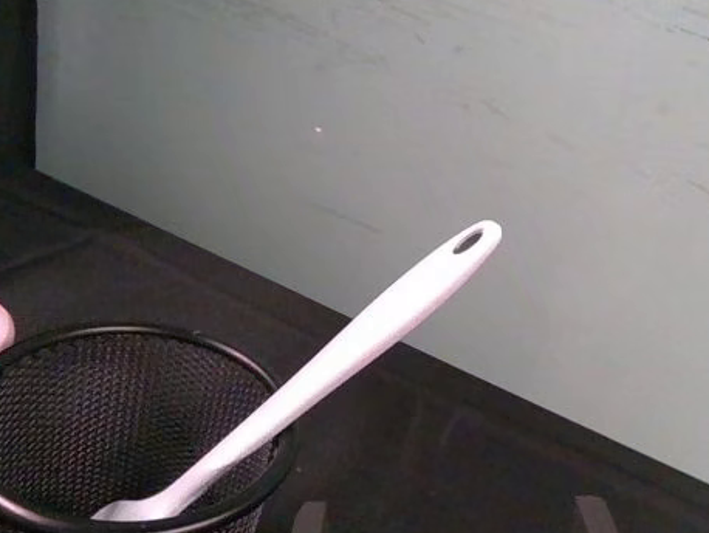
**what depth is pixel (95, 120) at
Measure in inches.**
34.5 in.

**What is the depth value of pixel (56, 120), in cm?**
90.1 cm.

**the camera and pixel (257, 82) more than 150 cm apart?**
No.

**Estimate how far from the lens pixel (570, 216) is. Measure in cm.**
67.1 cm.

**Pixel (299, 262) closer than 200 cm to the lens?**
Yes.

